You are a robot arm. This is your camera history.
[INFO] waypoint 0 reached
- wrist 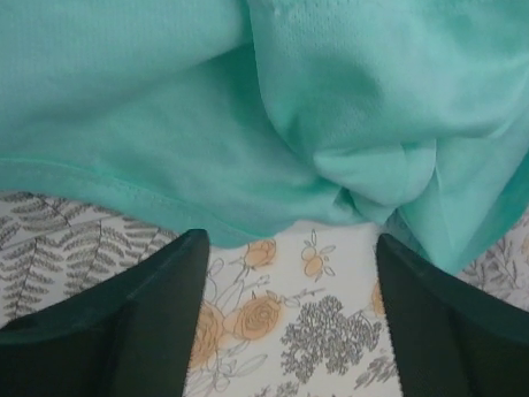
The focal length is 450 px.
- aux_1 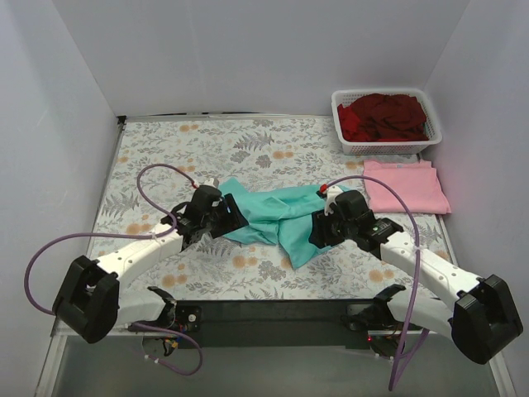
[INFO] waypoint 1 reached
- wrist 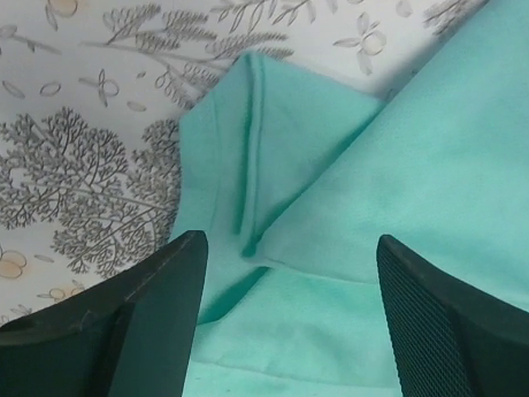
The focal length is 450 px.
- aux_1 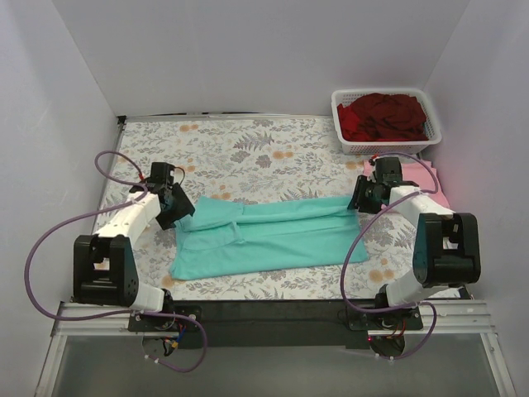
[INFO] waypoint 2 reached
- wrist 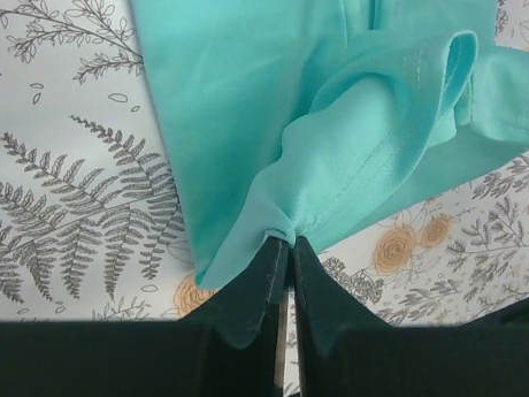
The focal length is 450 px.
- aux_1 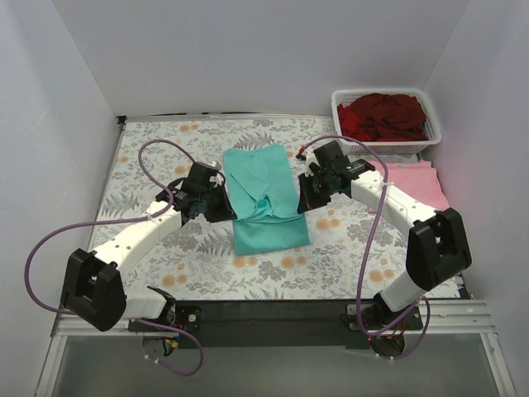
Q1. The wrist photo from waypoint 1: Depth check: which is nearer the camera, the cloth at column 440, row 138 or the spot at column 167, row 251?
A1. spot at column 167, row 251

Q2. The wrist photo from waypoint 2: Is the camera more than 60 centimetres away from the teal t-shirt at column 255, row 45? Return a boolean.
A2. False

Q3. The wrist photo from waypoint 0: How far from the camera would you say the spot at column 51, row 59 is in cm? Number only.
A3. 14.1

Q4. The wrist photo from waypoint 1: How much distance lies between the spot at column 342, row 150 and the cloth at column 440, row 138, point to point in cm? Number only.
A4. 4.0

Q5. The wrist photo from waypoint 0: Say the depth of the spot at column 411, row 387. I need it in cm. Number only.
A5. 10.1

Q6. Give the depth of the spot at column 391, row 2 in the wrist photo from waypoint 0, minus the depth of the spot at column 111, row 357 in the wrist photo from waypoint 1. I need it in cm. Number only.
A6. 8.0

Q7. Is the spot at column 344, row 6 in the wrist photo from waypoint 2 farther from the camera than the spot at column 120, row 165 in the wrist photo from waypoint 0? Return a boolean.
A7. True

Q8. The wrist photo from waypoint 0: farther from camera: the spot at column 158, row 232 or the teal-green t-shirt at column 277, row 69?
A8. spot at column 158, row 232

